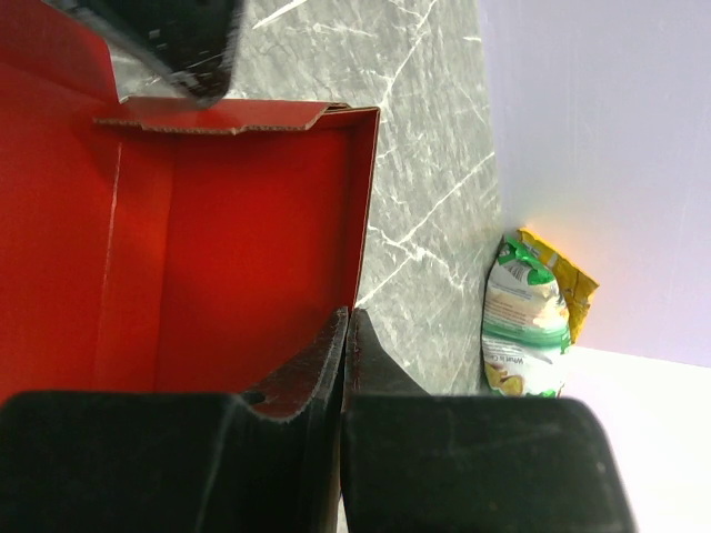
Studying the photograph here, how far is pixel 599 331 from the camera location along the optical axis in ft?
2.376

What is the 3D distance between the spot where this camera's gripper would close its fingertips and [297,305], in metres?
0.023

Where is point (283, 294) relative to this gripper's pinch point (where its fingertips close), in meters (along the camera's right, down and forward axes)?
(-0.024, -0.007, 0.014)

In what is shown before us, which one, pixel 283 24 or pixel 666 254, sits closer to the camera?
pixel 283 24

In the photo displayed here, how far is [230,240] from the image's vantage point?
6.59 inches

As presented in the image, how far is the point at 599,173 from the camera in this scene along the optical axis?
576 mm

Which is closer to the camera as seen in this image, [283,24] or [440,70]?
[283,24]

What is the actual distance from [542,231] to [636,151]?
173mm

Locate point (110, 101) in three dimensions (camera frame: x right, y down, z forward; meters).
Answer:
(-0.089, -0.057, 0.152)

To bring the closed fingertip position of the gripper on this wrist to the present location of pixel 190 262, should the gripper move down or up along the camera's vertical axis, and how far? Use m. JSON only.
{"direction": "up", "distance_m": 0.019}

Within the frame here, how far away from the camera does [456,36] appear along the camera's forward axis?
44.7 centimetres

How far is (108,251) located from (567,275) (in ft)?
1.946

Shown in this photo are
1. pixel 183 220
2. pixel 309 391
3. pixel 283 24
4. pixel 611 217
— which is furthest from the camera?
pixel 611 217

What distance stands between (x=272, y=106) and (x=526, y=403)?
13.7 cm

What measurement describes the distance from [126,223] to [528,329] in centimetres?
51.9

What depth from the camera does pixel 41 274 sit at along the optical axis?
13.5 cm

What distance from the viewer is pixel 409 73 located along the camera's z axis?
36.3 centimetres

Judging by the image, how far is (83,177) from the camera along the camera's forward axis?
0.144 metres

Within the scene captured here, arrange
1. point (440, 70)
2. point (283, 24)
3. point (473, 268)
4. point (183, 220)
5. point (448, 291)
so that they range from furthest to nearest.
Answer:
point (473, 268) > point (448, 291) > point (440, 70) > point (283, 24) > point (183, 220)

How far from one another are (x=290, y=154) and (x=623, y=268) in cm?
63.2

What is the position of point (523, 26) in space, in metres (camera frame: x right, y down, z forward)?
(0.186, -0.276, 0.503)

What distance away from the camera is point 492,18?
51.1 cm

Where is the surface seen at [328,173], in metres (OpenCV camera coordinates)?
(-0.013, -0.033, 0.159)

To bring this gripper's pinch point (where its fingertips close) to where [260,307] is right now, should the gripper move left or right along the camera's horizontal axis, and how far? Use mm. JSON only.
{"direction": "left", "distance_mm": 33}

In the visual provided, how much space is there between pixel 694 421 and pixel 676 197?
1.061ft

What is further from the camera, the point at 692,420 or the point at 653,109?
the point at 692,420

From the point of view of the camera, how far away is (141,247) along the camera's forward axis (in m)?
0.163
